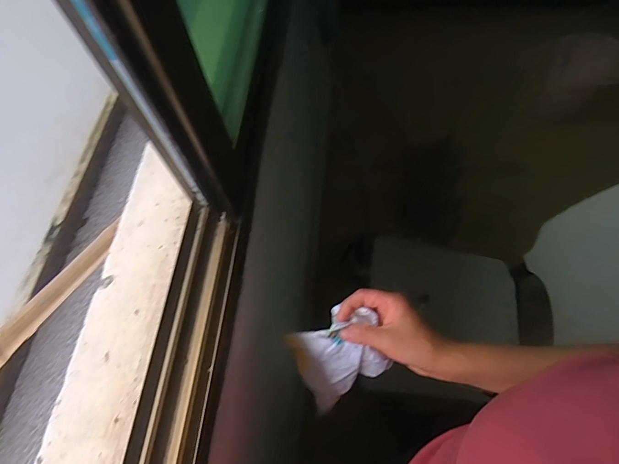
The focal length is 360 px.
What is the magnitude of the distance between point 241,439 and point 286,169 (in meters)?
0.804

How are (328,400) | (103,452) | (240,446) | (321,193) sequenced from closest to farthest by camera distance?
(103,452) < (328,400) < (240,446) < (321,193)

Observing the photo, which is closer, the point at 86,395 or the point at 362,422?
the point at 86,395

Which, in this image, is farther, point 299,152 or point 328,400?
point 299,152

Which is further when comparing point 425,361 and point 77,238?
point 77,238

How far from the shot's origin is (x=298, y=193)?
122.1 cm

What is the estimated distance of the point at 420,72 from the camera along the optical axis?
1140mm

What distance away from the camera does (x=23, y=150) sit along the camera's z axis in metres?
1.289

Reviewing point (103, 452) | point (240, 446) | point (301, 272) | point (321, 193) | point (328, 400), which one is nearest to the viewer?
point (103, 452)

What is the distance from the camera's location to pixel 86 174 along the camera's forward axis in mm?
1524

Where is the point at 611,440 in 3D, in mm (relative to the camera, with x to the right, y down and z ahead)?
(155, 107, 186)

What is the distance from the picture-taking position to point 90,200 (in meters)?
1.550

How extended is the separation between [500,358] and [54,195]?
5.213ft

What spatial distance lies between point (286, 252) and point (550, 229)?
80.6 cm

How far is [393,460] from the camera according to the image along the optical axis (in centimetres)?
103.0

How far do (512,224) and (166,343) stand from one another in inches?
65.95

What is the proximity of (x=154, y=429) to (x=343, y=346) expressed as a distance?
209 millimetres

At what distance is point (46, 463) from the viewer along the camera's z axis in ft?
1.107

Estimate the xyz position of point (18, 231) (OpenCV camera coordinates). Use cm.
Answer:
(-103.6, -0.1, 129.0)

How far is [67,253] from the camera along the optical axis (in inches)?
55.74

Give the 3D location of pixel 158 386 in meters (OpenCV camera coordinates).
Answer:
(-0.149, 0.153, 0.359)

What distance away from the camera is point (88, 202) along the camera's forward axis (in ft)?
5.083

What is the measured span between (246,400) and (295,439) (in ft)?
0.594
